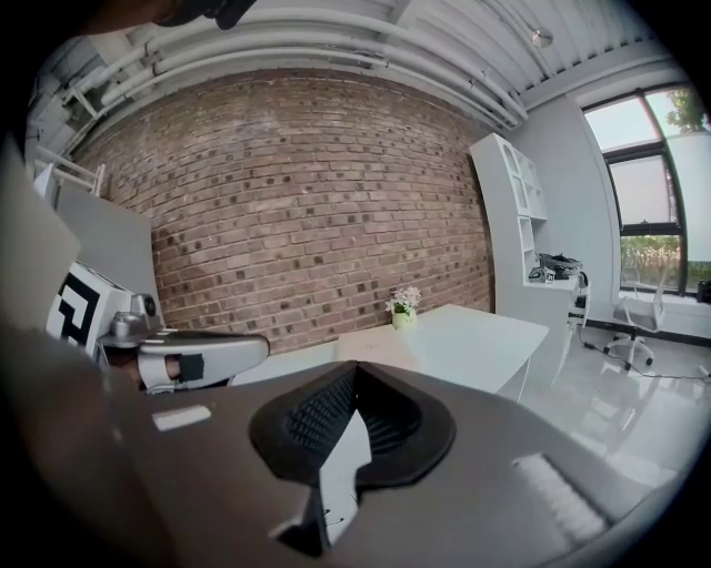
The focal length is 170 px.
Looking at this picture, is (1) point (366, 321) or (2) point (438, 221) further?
(2) point (438, 221)

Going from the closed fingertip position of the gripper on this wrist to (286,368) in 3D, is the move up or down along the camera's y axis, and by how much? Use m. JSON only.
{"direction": "down", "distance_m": 0.301}

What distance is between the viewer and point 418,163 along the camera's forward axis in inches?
36.04

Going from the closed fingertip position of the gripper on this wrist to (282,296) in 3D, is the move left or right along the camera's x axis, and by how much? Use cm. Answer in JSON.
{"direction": "left", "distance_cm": 33.7}

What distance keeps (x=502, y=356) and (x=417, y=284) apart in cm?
59.6

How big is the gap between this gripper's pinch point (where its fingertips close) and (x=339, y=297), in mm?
707

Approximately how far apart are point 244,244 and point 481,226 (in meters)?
1.61

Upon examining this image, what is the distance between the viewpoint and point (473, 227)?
1112 millimetres

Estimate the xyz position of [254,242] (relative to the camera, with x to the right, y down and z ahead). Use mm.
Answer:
(-459, -176, 665)

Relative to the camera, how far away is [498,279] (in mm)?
1114

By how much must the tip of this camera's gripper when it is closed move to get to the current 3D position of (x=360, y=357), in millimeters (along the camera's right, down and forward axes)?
(14, 194, 410)

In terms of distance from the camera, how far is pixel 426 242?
0.96 m

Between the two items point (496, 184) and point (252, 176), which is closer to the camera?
point (252, 176)

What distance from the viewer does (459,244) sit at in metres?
1.06

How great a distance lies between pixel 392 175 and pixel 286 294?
33.91 inches

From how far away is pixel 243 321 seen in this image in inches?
26.32

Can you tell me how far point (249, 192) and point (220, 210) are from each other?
156 millimetres

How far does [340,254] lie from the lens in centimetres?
79.5

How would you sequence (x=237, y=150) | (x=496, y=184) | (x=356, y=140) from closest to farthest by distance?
(x=237, y=150) → (x=356, y=140) → (x=496, y=184)

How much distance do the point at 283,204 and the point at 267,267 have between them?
0.30 m

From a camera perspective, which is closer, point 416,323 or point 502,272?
point 416,323

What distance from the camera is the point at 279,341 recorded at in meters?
0.72

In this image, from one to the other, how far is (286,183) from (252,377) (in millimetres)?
865

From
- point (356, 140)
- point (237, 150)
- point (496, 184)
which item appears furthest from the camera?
point (496, 184)

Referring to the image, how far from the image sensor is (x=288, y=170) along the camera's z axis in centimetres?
68.2

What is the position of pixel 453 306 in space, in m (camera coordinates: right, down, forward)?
(0.587, 0.152, 0.945)

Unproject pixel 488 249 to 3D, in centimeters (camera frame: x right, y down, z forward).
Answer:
(109.0, -27.8, 119.0)
